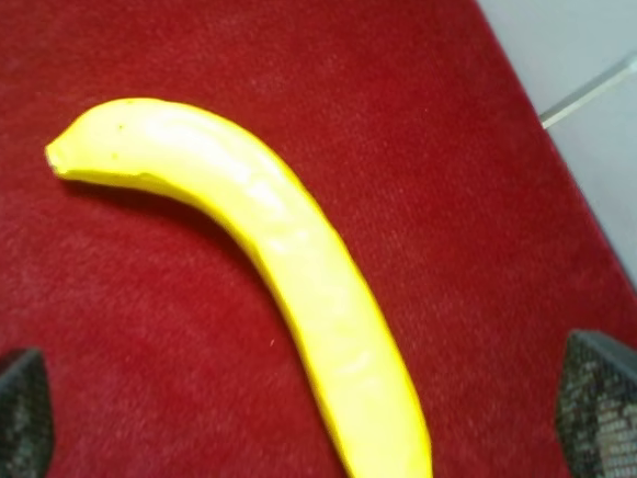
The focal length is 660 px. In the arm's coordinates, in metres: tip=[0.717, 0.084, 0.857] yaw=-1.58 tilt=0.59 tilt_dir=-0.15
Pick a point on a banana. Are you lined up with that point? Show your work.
Banana: pixel (180, 151)
Where the gripper would land: (263, 366)
Gap right in the image ≈ -0.031 m
Gap up in the image ≈ 0.074 m
Image right, in the arm's axes = (cos(yaw), sin(yaw)) = (cos(-1.58), sin(-1.58)) = (-0.009, -1.000)
Image up, in the arm's axes = (-sin(yaw), cos(yaw)) = (1.000, -0.009)
Move = gap right × image right + gap up × image up = -0.031 × (-0.009, -1.000) + 0.074 × (1.000, -0.009) = (0.074, 0.030) m
Target = tip + move = (0.717, 0.084) + (0.074, 0.030) = (0.791, 0.114) m
Length of the move = √(0.074² + 0.030²) = 0.080 m
Lined up (within 0.02 m)? 0.080 ≥ 0.02, so no
